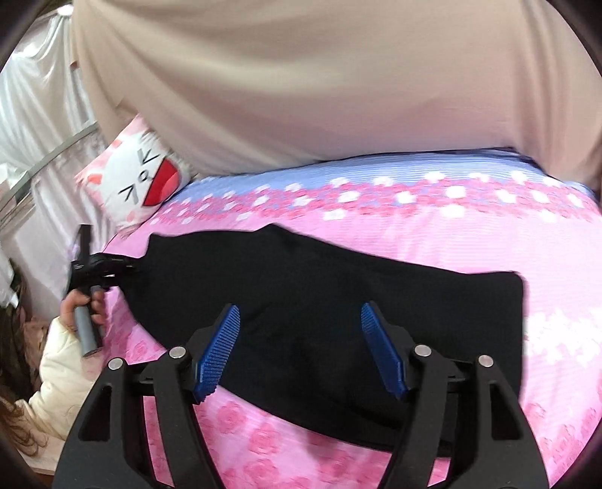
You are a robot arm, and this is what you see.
The picture puts the beige curtain @ (339, 83) at a depth of thirty-two centimetres.
The camera depth at the white cat-face pillow @ (139, 184) is sixty-two centimetres.
From the lens, point (268, 349) is about twenty-two centimetres away.
The camera is separated from point (177, 299) by thirty-one centimetres.
